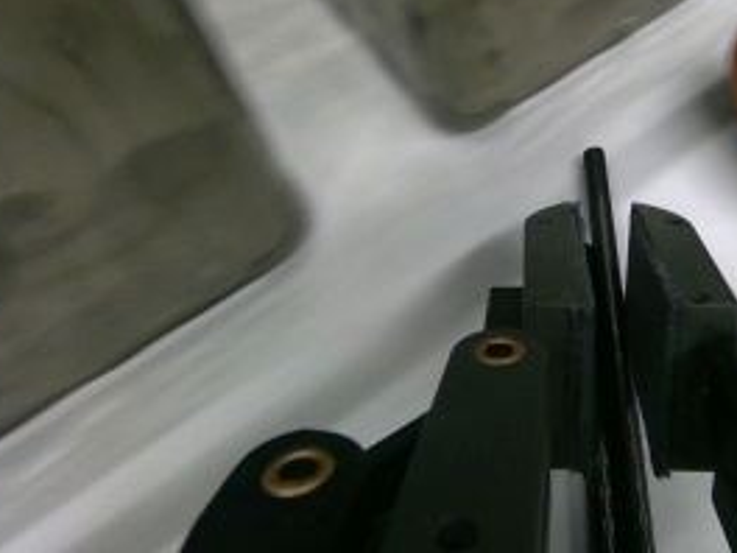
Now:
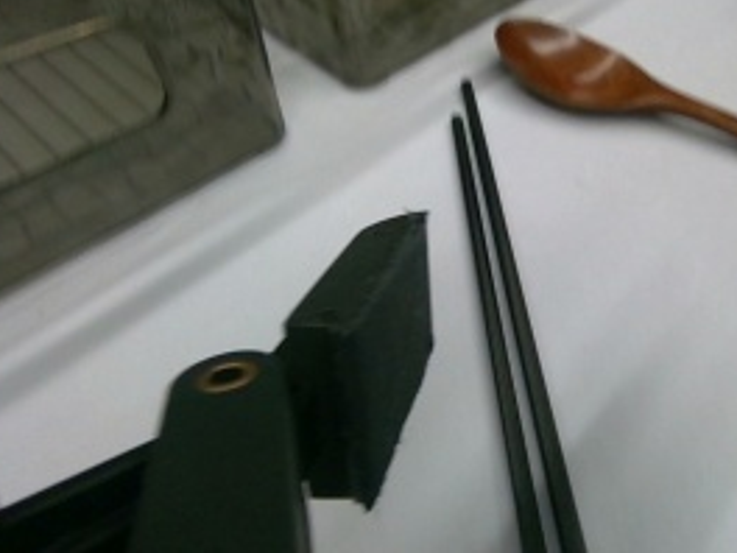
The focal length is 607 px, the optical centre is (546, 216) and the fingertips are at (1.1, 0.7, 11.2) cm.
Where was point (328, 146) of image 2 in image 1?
[394, 260]
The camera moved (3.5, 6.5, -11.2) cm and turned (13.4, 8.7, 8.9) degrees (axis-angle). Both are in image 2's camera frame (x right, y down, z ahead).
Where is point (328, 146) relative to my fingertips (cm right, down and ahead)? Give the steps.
Match in image 1: (394, 260)
Lens distortion: small
With the camera's turn undone = (394, 260) rotated by (-13.4, -8.7, -8.9) degrees = (302, 448)
Disparity in y = 448 - 146 = 302 px
Pixels from centre = 448 - 216 = 232 px
Depth = (focal length * move down - pixels from centre * move ahead) / disparity = (607 * 6.5 - 232 * (-11.2)) / 302 = (3945.5 - (-2598.4)) / 302 = 6543.9 / 302 = 21.7 cm
Right of the camera = (x - centre x) * depth / focal length = (328 - 546) * 21.7 / 607 = -7.8 cm
Down from the camera = (y - centre y) * depth / focal length = (146 - 216) * 21.7 / 607 = -2.5 cm
Offset = (right, down, depth) - fingertips = (-7.8, -2.5, 21.7) - (1.1, 0.7, 11.2) = (-8.9, -3.2, 10.5) cm
Is that point where the fingertips would close? no
